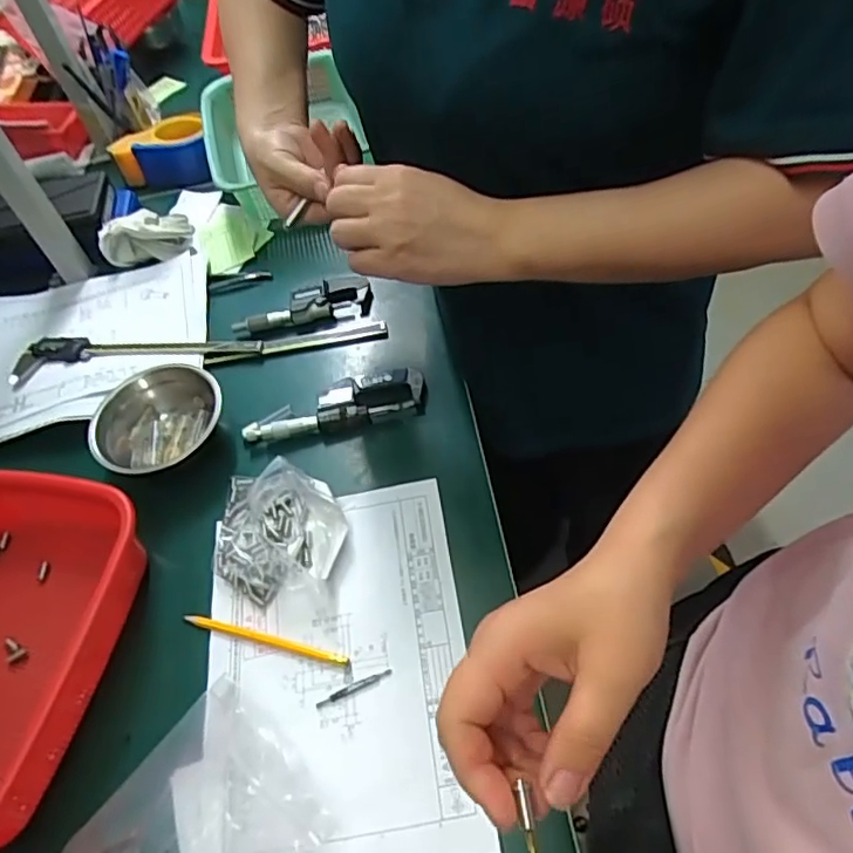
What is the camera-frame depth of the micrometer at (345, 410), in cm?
67.6
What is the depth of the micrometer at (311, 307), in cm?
76.0
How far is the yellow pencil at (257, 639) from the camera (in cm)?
54.9
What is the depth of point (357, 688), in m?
0.518
